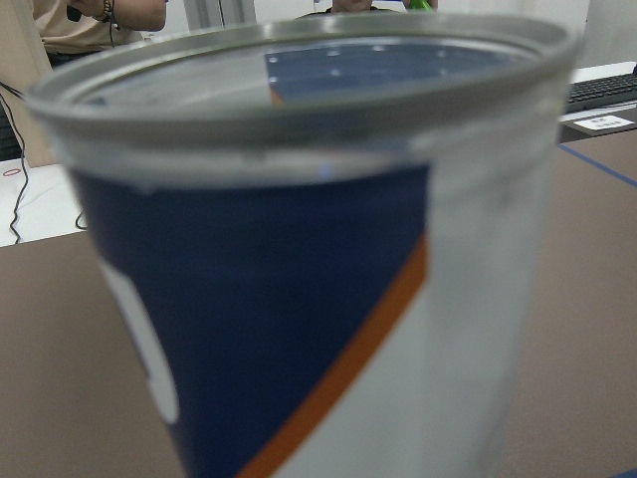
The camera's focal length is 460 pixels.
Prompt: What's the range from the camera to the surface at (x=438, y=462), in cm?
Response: 18.7

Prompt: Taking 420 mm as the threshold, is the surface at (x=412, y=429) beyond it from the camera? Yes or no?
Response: No.

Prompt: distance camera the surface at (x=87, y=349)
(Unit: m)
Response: 0.350

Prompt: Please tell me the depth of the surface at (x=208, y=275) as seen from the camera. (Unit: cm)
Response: 13.3

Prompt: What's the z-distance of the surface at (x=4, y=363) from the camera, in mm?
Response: 345

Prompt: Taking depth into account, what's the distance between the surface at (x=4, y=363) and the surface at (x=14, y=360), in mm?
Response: 7

